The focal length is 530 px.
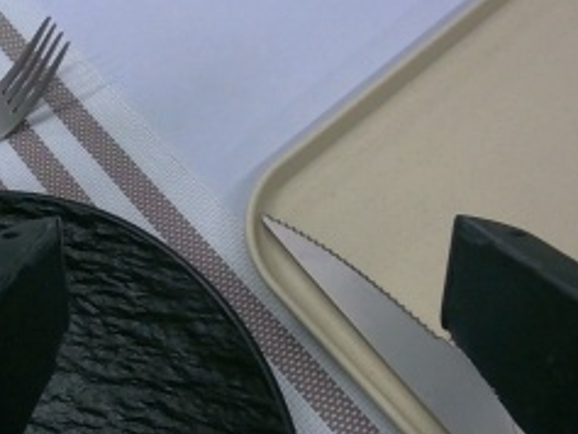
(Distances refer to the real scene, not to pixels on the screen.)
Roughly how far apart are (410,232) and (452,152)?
0.039 meters

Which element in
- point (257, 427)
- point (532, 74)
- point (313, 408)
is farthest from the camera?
point (532, 74)

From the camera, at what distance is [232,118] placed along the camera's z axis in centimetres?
21.9

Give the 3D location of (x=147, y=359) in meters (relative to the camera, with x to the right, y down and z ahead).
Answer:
(-0.044, 0.044, 0.160)

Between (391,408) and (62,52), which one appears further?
(62,52)

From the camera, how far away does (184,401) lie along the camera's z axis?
0.156 meters

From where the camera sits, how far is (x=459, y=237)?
3.79 inches

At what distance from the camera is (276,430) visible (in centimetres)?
15.2

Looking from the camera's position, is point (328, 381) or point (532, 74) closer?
point (328, 381)

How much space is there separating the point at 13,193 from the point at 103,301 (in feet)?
0.165

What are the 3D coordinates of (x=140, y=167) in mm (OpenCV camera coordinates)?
(-60, -20, 207)

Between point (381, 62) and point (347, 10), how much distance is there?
0.105 ft

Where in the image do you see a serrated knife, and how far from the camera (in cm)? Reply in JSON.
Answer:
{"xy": [391, 362], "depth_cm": 18.2}

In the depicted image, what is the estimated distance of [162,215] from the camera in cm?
19.9

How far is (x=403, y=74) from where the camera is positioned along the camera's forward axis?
0.225 m

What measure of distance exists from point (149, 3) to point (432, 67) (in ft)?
0.430

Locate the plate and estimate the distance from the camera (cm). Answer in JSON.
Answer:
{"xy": [101, 366], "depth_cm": 16.0}

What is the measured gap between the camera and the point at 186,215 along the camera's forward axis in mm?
200

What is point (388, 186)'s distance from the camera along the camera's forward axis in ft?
0.689
